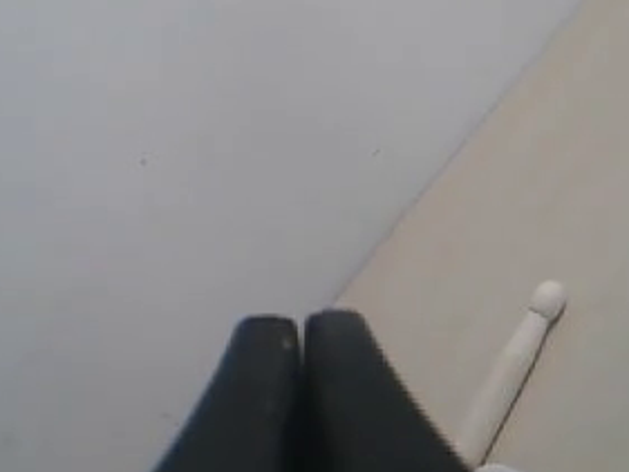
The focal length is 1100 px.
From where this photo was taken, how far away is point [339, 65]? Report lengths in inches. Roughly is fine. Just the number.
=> 27
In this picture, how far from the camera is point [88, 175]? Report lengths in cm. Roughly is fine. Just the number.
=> 69
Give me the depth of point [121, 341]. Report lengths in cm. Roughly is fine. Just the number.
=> 76
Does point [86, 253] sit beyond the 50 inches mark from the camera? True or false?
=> false
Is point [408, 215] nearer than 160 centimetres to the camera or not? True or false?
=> true
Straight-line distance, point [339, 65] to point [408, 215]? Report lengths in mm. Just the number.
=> 118
